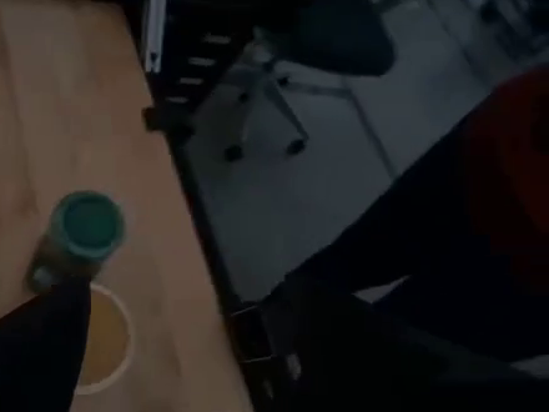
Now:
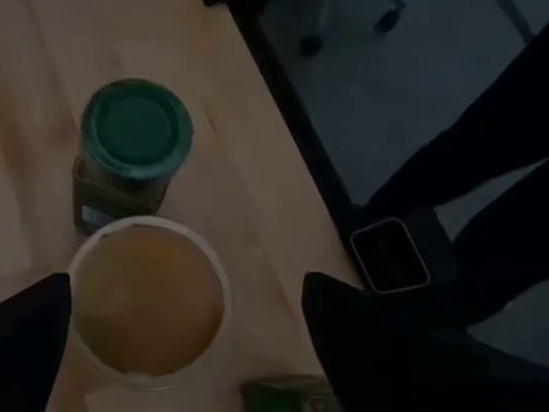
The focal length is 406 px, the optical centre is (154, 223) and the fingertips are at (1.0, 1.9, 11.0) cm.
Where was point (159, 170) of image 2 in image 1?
[99, 253]
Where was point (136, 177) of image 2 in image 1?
[84, 256]
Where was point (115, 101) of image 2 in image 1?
[77, 204]
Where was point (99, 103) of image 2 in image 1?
[66, 204]
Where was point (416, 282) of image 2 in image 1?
[264, 355]
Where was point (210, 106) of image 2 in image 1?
[139, 208]
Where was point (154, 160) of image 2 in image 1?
[97, 247]
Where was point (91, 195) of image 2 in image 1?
[47, 262]
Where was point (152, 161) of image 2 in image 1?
[96, 247]
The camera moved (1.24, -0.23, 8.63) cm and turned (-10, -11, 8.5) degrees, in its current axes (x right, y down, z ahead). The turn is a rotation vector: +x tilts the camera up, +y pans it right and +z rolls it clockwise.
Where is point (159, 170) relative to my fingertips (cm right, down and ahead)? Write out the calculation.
Match in image 1: (99, 253)
Lens distortion: small
With the camera's turn undone = (99, 253) rotated by (10, 11, -8.5) degrees = (177, 184)
Disparity in x = 177 - 159 = 18 px
Pixels from centre = 177 - 154 = 23 px
Depth = (focal length · move right - pixels from centre · move ahead) / disparity = (406 · 1.24 - 23 · 8.63) / 18 = (503.44 - 198.49) / 18 = 304.95 / 18 = 16.9 cm
Right of the camera = (x - centre x) · depth / focal length = (159 - 154) · 16.9 / 406 = 0.2 cm
Down from the camera = (y - centre y) · depth / focal length = (170 - 223) · 16.9 / 406 = -2.2 cm
Offset = (right, down, depth) - fingertips = (0.2, -2.2, 16.9) - (1.0, 1.9, 11.0) = (-0.8, -4.1, 5.9) cm
If I closed now, would that point be between the fingertips? no
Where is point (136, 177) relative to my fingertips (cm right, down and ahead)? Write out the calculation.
Match in image 1: (84, 256)
Lens distortion: small
With the camera's turn undone = (84, 256) rotated by (10, 11, -8.5) degrees = (163, 189)
Disparity in x = 163 - 136 = 27 px
Pixels from centre = 163 - 154 = 9 px
Depth = (focal length · move right - pixels from centre · move ahead) / disparity = (406 · 1.24 - 9 · 8.63) / 27 = (503.44 - 77.67) / 27 = 425.77 / 27 = 15.8 cm
Right of the camera = (x - centre x) · depth / focal length = (136 - 154) · 15.8 / 406 = -0.7 cm
Down from the camera = (y - centre y) · depth / focal length = (177 - 223) · 15.8 / 406 = -1.8 cm
Offset = (right, down, depth) - fingertips = (-0.7, -1.8, 15.8) - (1.0, 1.9, 11.0) = (-1.7, -3.7, 4.8) cm
If I closed now, would that point be between the fingertips? no
